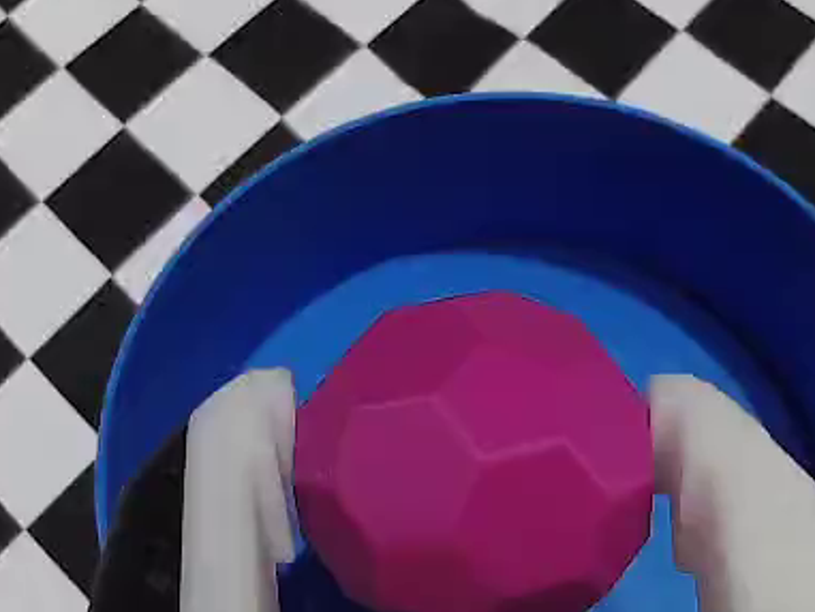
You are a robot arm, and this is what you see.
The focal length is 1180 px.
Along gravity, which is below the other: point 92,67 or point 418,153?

point 92,67

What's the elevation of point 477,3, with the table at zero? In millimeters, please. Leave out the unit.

0

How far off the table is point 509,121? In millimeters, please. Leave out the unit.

32

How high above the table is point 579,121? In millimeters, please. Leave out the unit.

34

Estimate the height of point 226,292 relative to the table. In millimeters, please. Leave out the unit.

22

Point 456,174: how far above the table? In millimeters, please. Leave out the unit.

20

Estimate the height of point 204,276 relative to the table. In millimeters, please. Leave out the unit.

29

